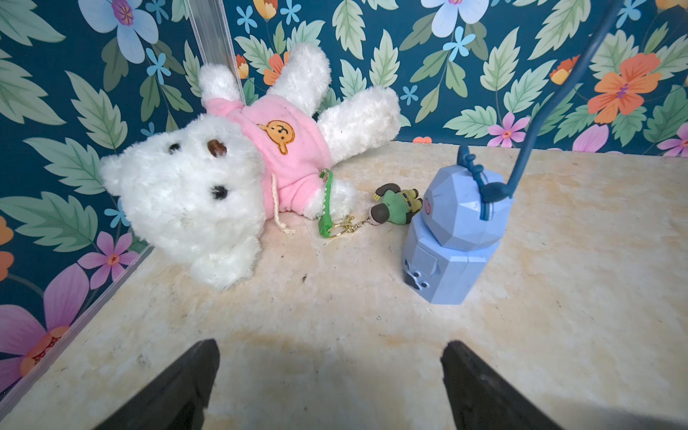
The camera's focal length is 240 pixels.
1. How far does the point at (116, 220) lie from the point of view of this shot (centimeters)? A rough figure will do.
27 cm from the camera.
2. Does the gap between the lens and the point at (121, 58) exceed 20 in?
no
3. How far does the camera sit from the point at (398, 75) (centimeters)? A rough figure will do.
It's 38 cm away.
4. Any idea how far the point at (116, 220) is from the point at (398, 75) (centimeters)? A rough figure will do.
Around 43 cm, point to point.
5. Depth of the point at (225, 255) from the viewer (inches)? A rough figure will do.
Roughly 8 in.
